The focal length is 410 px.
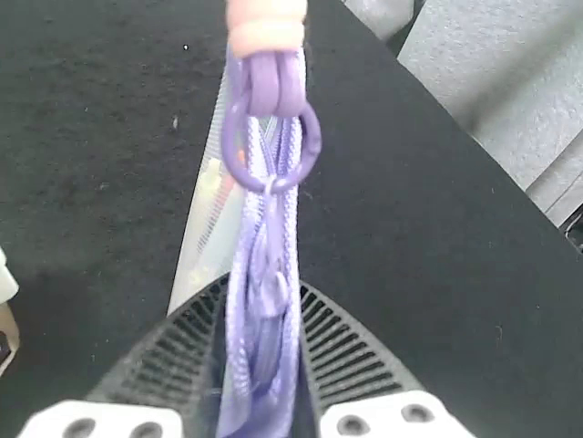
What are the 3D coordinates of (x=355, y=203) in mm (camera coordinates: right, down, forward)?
(62, -11, 373)

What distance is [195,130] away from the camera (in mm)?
356

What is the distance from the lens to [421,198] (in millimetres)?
396

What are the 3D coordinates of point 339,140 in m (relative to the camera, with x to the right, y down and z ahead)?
(0.050, -0.072, 0.400)

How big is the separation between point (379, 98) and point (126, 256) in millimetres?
302

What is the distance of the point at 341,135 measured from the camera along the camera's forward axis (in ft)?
1.32

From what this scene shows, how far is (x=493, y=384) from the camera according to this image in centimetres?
33.0

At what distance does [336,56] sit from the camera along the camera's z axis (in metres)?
0.45

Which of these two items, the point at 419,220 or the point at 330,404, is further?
the point at 419,220

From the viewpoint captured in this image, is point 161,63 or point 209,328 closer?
point 209,328

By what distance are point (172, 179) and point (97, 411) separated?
0.27m

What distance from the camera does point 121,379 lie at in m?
0.09

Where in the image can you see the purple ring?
[271, 136]

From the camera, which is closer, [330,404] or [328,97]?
[330,404]

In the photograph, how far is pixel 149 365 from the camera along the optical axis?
9.0 cm

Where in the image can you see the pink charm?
(263, 23)

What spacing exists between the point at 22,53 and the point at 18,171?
113 millimetres

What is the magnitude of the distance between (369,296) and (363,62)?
0.875ft

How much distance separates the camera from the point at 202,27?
0.41 m
